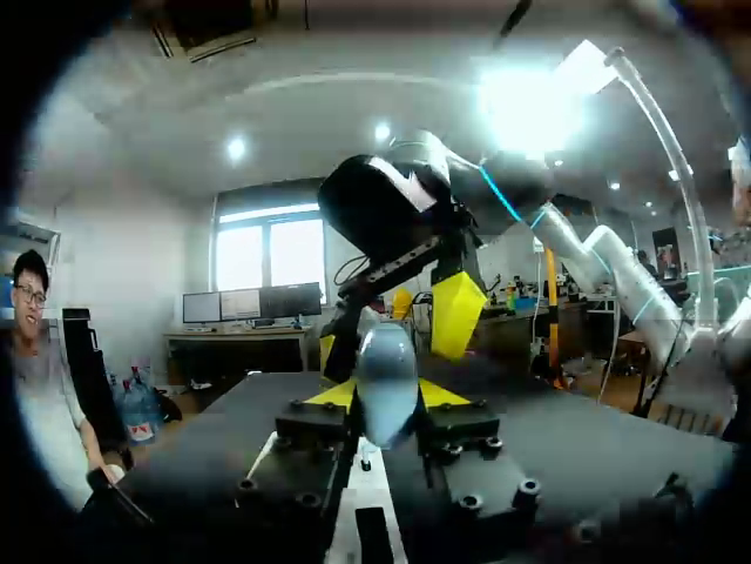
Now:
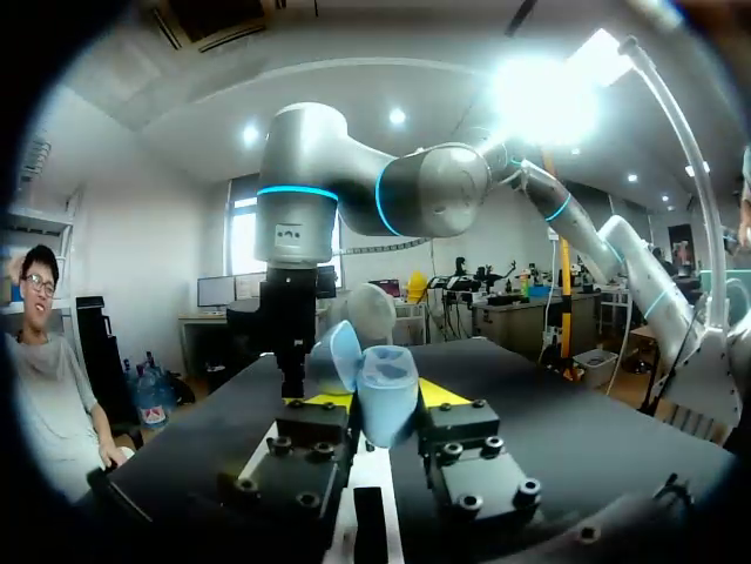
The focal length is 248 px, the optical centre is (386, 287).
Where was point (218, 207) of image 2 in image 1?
[204, 221]
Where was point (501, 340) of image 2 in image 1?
[488, 353]
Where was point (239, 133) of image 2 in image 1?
[226, 147]
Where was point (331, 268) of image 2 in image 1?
[316, 285]
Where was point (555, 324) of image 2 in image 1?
[542, 335]
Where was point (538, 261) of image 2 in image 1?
[522, 273]
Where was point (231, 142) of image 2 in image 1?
[218, 156]
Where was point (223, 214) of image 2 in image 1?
[208, 229]
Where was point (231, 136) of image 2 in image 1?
[218, 151]
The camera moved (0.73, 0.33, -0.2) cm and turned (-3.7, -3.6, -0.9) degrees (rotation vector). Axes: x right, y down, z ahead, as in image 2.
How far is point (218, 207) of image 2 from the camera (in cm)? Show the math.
Same point in image 1: (204, 221)
Lens distortion: too large to triangulate
Estimated depth: about 262.1 cm
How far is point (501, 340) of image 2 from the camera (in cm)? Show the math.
Same point in image 1: (488, 353)
Lens distortion: too large to triangulate
Estimated depth: about 143.8 cm
